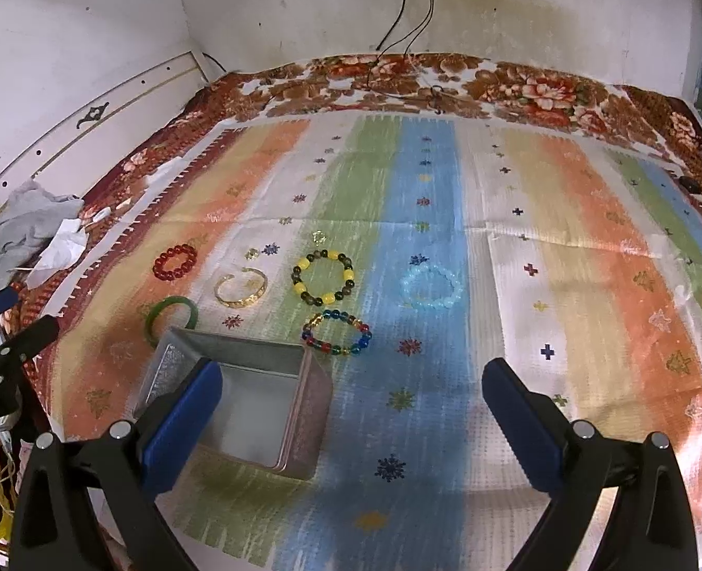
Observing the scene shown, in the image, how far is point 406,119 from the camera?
66.8cm

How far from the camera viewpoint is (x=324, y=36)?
928mm

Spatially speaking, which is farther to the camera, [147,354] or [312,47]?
[312,47]

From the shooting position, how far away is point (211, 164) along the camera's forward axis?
2.094 ft

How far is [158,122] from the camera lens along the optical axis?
91.3 cm

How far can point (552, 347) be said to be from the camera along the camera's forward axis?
268 millimetres

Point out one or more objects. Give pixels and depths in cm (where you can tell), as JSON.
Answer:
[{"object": "multicolour bead bracelet", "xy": [338, 335]}, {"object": "striped cloth", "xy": [588, 260], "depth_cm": 34.1}, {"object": "pale blue bracelet", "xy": [432, 288]}, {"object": "red bead bracelet", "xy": [174, 261]}, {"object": "yellow-and-dark bead bracelet", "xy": [323, 277]}, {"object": "gold cuff", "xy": [240, 287], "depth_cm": 37.5}]

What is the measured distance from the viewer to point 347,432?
0.243 metres

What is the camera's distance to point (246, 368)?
0.926ft

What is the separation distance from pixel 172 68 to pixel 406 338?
4.467 ft

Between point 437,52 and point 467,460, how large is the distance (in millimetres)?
1158

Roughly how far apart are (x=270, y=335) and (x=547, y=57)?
1.214 meters

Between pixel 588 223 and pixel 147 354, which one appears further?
pixel 588 223

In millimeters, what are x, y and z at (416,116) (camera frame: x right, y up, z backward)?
(158, 402, -676)

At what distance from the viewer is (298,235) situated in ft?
1.402

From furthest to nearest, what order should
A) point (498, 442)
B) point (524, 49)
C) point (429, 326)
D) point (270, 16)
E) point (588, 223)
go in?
1. point (270, 16)
2. point (524, 49)
3. point (588, 223)
4. point (429, 326)
5. point (498, 442)

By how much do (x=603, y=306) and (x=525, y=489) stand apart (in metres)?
0.241

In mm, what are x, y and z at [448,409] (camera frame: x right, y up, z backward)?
(79, -101, -239)
